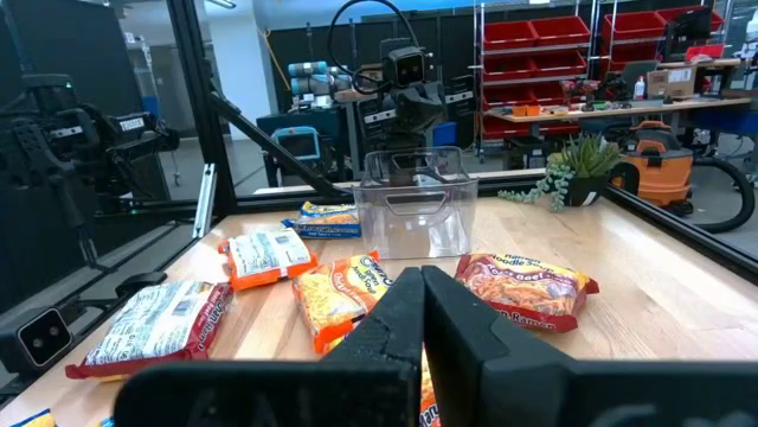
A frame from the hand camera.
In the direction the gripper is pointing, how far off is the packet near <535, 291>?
about 21.3 centimetres
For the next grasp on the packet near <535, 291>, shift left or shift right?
right
